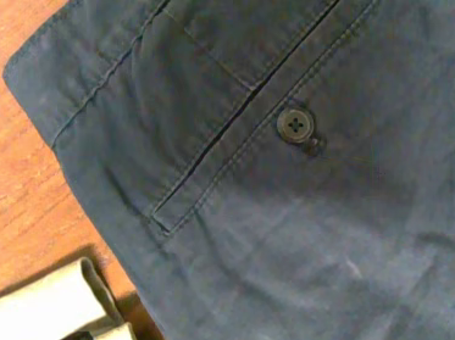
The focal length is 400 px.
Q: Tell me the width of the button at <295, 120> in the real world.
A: 1.5 cm
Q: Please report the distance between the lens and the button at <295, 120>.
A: 16.5 cm
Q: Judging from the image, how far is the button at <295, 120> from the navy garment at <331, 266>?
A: 6.3 cm
